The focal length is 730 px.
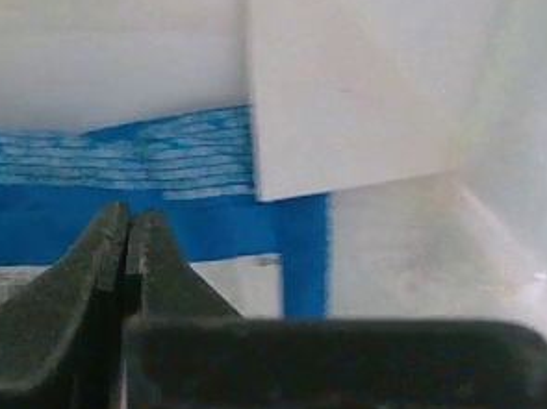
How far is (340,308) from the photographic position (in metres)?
0.228

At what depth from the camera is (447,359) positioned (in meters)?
0.036

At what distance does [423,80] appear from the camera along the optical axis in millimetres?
233

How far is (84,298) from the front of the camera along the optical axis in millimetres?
90

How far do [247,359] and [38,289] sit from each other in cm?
6.6

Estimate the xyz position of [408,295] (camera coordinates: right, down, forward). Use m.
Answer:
(0.040, 0.027, 0.236)

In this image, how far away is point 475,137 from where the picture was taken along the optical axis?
242 mm

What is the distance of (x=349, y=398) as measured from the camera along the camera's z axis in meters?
0.035

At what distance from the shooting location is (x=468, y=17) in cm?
23.6

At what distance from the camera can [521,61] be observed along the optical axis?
0.795 feet

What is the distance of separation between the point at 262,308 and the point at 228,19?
85mm

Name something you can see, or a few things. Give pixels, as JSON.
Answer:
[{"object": "blue packet", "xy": [93, 156]}]

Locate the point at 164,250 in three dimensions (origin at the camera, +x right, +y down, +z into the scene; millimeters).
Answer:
(-17, 7, 112)
